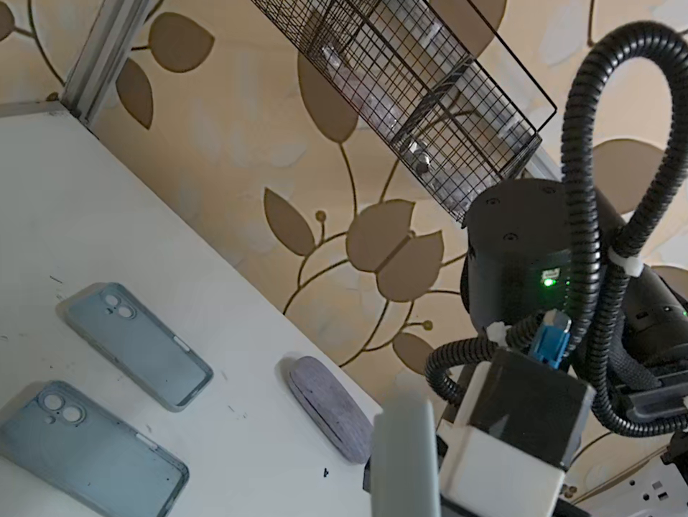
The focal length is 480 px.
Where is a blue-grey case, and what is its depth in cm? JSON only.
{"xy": [105, 314], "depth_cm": 51.3}
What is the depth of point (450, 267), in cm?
73.3
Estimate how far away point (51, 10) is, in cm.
57.3
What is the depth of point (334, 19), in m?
0.577
